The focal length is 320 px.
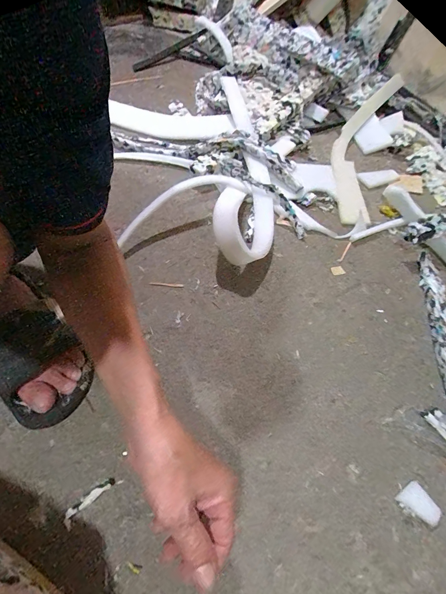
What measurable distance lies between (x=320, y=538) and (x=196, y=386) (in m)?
0.216

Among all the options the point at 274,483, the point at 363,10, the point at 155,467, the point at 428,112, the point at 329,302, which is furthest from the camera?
the point at 363,10

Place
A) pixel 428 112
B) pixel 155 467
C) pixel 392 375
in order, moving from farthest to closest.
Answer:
1. pixel 428 112
2. pixel 392 375
3. pixel 155 467

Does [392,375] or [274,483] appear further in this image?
[392,375]

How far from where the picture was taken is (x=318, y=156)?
2.491 feet

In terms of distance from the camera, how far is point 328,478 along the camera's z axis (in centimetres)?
37.0

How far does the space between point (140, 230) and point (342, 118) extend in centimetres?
60.5

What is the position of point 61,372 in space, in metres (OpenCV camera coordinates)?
(-0.205, 0.097, 0.405)

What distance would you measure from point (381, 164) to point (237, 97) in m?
0.366

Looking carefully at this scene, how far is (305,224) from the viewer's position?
23.97 inches

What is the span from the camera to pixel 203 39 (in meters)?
1.051

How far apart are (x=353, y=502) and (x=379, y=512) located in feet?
0.093

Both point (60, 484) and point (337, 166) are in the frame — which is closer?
point (60, 484)

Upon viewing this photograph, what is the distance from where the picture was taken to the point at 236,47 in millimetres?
968

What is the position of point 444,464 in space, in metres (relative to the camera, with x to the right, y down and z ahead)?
(0.265, 0.201, 0.381)

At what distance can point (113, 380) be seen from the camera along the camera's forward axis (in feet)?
0.973

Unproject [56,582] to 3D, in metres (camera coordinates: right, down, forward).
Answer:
(-0.161, 0.277, 0.308)

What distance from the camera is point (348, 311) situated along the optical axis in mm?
507

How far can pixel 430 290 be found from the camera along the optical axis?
1.716 feet

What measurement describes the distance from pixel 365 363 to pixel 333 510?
0.193 meters

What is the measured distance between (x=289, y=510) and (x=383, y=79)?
935 millimetres

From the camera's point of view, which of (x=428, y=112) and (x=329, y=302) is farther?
(x=428, y=112)

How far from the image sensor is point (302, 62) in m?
0.818
